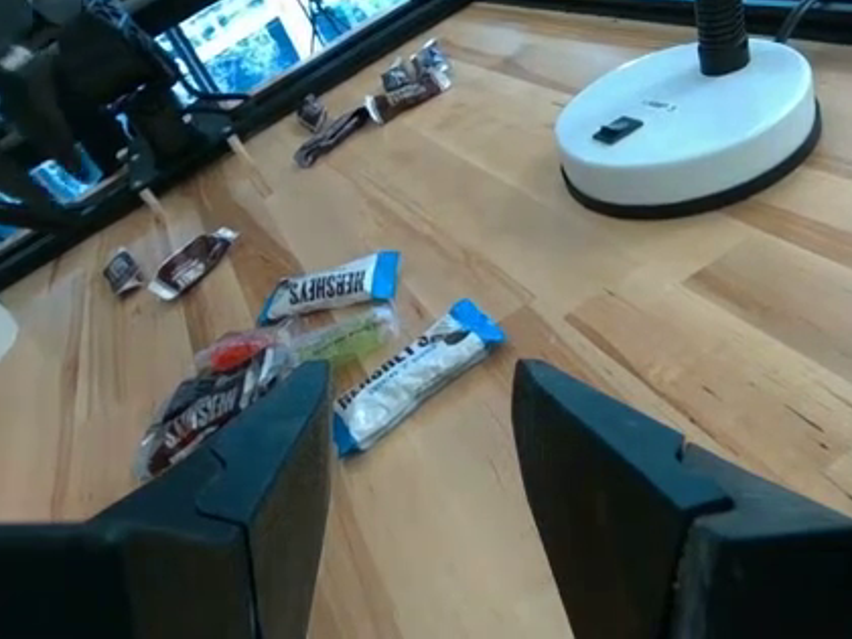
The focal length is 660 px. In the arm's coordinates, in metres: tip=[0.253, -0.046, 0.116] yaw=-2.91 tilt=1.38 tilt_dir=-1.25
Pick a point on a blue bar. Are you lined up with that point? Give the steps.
Blue bar: at (335, 285)
Where the gripper would land if lowered vertically: below the picture
Gap right in the picture ≈ -0.087 m
Gap up in the picture ≈ 0.239 m
Picture right, in the arm's axes = (cos(yaw), sin(yaw)) = (cos(-2.91), sin(-2.91)) = (-0.973, -0.230)
Picture up, in the arm's axes = (-sin(yaw), cos(yaw)) = (0.230, -0.973)
Move = gap right × picture right + gap up × picture up = -0.087 × (-0.973, -0.230) + 0.239 × (0.230, -0.973) = (0.140, -0.213) m
New position = tip + move = (0.253, -0.046) + (0.140, -0.213) = (0.393, -0.259) m
Length of the move = √(0.140² + (-0.213)²) = 0.255 m
Lined up (within 0.02 m)? 0.255 ≥ 0.02, so no
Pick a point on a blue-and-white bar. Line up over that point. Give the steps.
Blue-and-white bar: at (410, 374)
Where the gripper would land if lowered vertically: below the picture
Gap right in the picture ≈ -0.046 m
Gap up in the picture ≈ 0.143 m
Picture right, in the arm's axes = (cos(yaw), sin(yaw)) = (cos(-2.91), sin(-2.91)) = (-0.973, -0.230)
Picture up, in the arm's axes = (-sin(yaw), cos(yaw)) = (0.230, -0.973)
Move = gap right × picture right + gap up × picture up = -0.046 × (-0.973, -0.230) + 0.143 × (0.230, -0.973) = (0.078, -0.129) m
New position = tip + move = (0.253, -0.046) + (0.078, -0.129) = (0.331, -0.175) m
Length of the move = √(0.078² + (-0.129)²) = 0.151 m
Lined up to begin with (within 0.02 m)? 0.151 ≥ 0.02, so no
